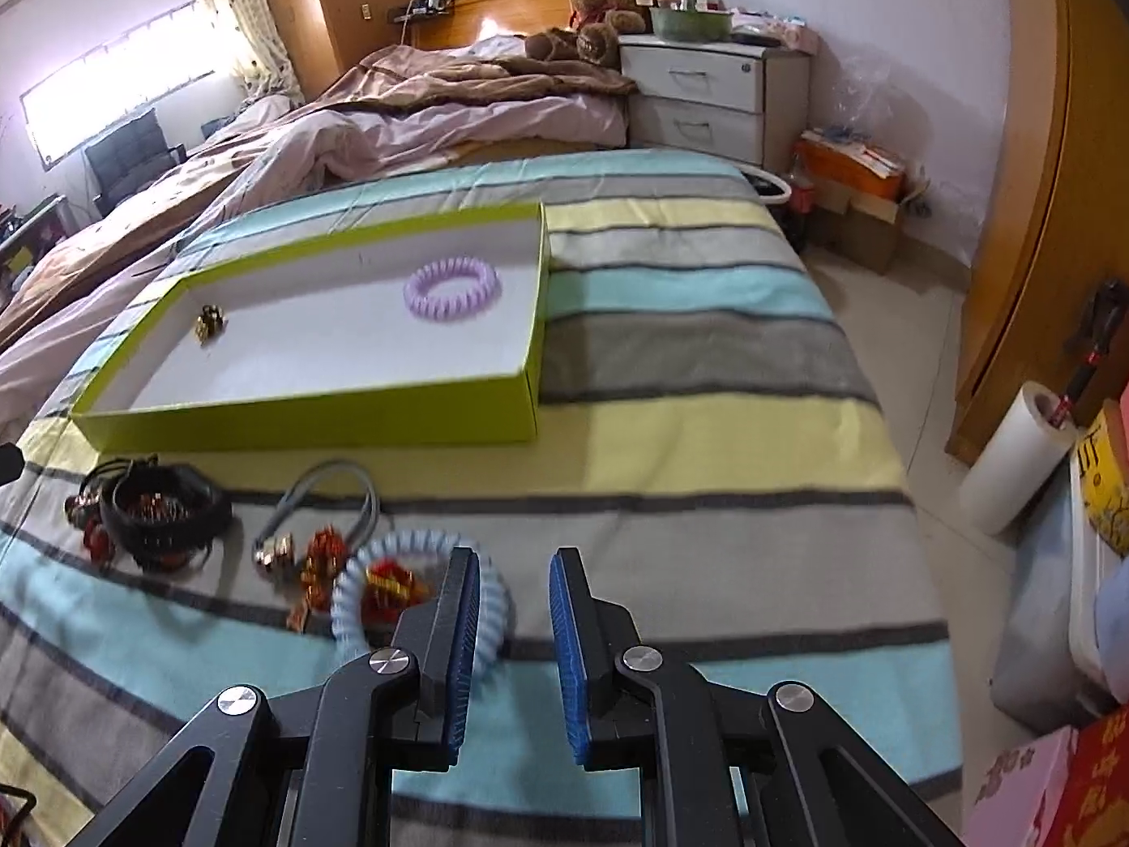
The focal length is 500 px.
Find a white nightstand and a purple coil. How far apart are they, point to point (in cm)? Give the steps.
White nightstand: pixel (723, 98), depth ~ 89.0 cm
Purple coil: pixel (475, 296), depth ~ 24.7 cm
Offset in the image plane ~ 89.1 cm
Depth offset = 89.0 - 24.7 = 64.3 cm
Distance = sqrt(offset in the image plane**2 + depth offset**2) = sqrt(89.1**2 + 64.3**2) = 109.9 cm
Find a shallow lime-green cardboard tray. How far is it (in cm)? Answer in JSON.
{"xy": [493, 409], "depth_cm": 17.4}
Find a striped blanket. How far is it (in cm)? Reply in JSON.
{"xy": [714, 456], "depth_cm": 16.7}
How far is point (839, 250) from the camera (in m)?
1.11
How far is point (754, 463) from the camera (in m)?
0.16
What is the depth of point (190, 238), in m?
0.62
